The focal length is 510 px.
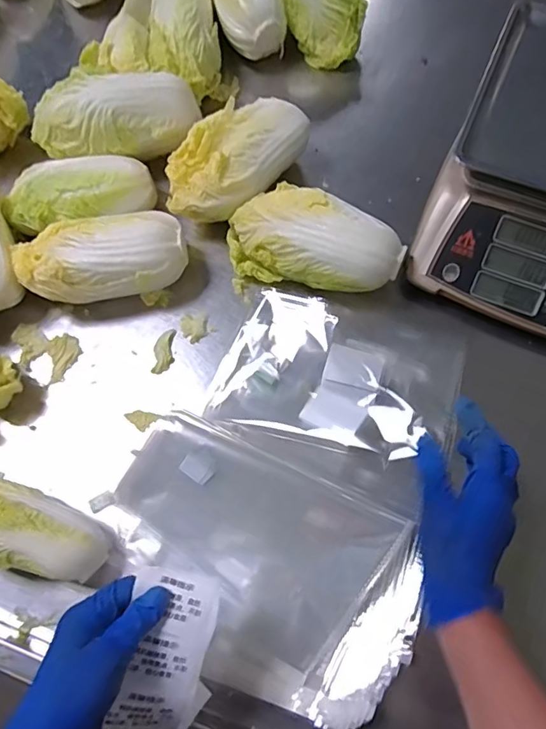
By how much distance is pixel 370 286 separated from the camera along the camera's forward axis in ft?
1.837

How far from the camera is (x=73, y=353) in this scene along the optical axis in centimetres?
60.0

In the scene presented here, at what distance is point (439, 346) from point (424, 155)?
27.9 cm

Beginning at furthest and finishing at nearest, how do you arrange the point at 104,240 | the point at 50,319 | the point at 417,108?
1. the point at 417,108
2. the point at 50,319
3. the point at 104,240

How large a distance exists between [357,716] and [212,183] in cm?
55.2

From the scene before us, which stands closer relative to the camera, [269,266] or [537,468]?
[537,468]

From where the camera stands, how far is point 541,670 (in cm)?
45.6

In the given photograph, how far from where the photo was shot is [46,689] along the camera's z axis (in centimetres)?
32.9

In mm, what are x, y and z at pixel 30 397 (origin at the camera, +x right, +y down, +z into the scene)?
(-273, 39, 588)

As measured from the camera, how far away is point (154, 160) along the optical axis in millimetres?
668

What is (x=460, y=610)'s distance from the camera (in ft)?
1.100

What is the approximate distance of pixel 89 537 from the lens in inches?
18.46

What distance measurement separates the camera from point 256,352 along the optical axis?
568 mm

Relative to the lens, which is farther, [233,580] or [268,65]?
[268,65]

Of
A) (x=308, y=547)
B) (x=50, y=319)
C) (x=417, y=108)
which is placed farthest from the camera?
(x=417, y=108)

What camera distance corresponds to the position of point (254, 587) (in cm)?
48.3

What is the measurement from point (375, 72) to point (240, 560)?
68.9 centimetres

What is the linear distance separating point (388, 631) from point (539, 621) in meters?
0.158

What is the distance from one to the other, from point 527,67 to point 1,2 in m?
0.800

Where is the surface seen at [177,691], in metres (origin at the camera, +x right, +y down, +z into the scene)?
(-0.071, 0.244, 0.371)

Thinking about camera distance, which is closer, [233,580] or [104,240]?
[233,580]

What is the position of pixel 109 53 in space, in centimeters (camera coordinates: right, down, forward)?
(-20.9, -40.0, 68.7)

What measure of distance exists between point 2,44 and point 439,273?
784 mm
